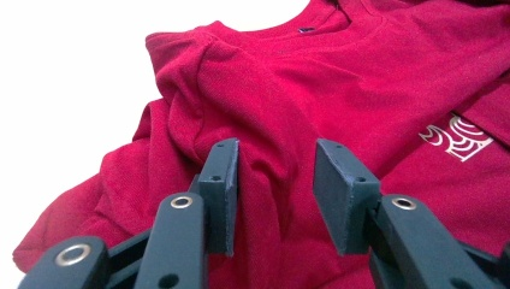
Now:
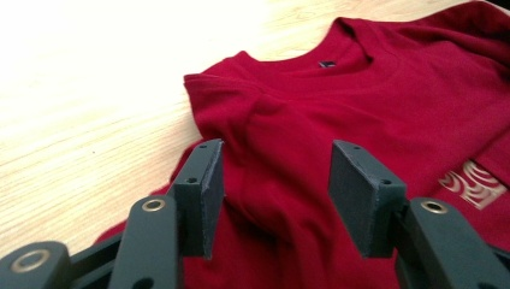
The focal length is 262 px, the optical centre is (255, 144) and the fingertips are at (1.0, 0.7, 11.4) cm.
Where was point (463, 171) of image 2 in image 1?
[448, 126]
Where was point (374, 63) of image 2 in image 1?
[354, 22]
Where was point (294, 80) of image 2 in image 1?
[268, 44]
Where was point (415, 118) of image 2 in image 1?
[393, 72]
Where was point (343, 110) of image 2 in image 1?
[315, 66]
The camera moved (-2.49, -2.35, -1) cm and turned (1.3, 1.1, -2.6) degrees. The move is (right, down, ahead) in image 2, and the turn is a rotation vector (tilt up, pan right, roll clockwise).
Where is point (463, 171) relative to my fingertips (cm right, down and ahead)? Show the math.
Same point in image 1: (448, 126)
Lens distortion: small
With the camera's turn undone = (448, 126) rotated by (-1.3, -1.1, 2.6) degrees = (441, 141)
Disparity in y = 141 - 171 = -30 px
Pixels from centre = 141 - 144 = -3 px
Depth = (focal length · move down - pixels from centre · move ahead) / disparity = (262 · (-2.35) - (-3) · (-1)) / (-30) = (-615.7 - 3) / (-30) = -618.7 / (-30) = 20.6 cm
Right of the camera ≈ 16.6 cm
Down from the camera ≈ 2.1 cm
From the fingertips = (right, down, depth) - fingertips = (16.6, 2.1, 20.6) - (1.0, 0.7, 11.4) = (15.6, 1.4, 9.2) cm
Between the fingers? no
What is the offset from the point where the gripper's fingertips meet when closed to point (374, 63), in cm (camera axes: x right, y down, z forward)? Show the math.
Same point in image 1: (354, 22)
Lens distortion: small
With the camera's turn undone = (354, 22) rotated by (-1.3, -1.1, 2.6) degrees = (353, 34)
Disparity in y = 34 - 63 = -29 px
Pixels from centre = 34 - 144 = -110 px
Depth = (focal length · move down - pixels from centre · move ahead) / disparity = (262 · (-2.35) - (-110) · (-1)) / (-29) = (-615.7 - 110) / (-29) = -725.7 / (-29) = 25.0 cm
Right of the camera ≈ 11.5 cm
Down from the camera ≈ -7.8 cm
From the fingertips = (right, down, depth) - fingertips = (11.5, -7.8, 25.0) - (1.0, 0.7, 11.4) = (10.5, -8.5, 13.6) cm
Between the fingers? no
